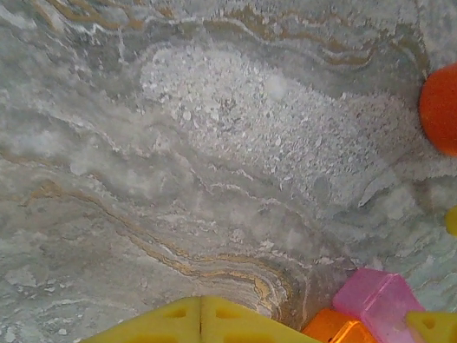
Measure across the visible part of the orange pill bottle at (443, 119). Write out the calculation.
True size ≈ 4.7 cm
Opposite edges: (443, 67), (443, 153)
Size in pixels = 153 - 67 = 86 px
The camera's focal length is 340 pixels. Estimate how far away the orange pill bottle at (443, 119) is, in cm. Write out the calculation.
Distance = focal length * true size / size in pixels = 340 * 4.7 / 86 = 18.6 cm
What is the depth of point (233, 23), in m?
0.16
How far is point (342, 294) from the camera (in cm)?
16.2
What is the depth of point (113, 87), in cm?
14.1
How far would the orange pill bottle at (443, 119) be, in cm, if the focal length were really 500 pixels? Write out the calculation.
Distance = focal length * true size / size in pixels = 500 * 4.7 / 86 = 27.3 cm
